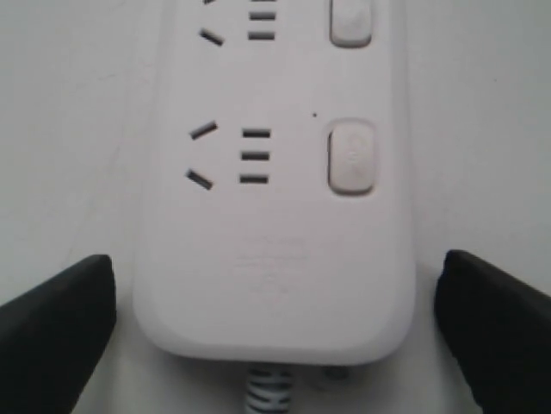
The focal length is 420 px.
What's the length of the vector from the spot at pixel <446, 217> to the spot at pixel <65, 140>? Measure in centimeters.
About 12.9 cm.
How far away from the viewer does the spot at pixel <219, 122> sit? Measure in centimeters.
About 11.5 cm.
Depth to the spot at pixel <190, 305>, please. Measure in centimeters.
About 10.3 cm.
